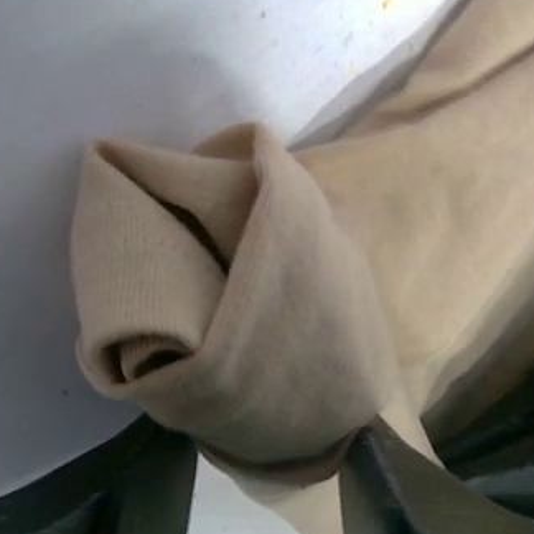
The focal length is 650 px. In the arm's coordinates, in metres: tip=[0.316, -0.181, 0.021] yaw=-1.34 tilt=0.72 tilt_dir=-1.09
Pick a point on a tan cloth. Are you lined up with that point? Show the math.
Tan cloth: at (274, 295)
Where the gripper would land if lowered straight down: (232, 370)
Offset right in the picture: about -0.011 m, after correcting for the viewing angle (in raw pixels, the point is right of the landing spot)
Offset up in the picture: about 0.048 m
Picture right, in the arm's axes = (cos(yaw), sin(yaw)) = (cos(-1.34), sin(-1.34)) = (0.229, -0.973)
Picture up, in the arm's axes = (-sin(yaw), cos(yaw)) = (0.973, 0.229)
Move = offset right * picture right + offset up * picture up = -0.011 * (0.229, -0.973) + 0.048 * (0.973, 0.229) = (0.044, 0.022) m
New position = tip + move = (0.316, -0.181) + (0.044, 0.022) = (0.360, -0.159) m
Distance to move = sqrt(0.044^2 + 0.022^2) = 0.049 m
Lined up (within 0.02 m)? 0.049 >= 0.02, so no
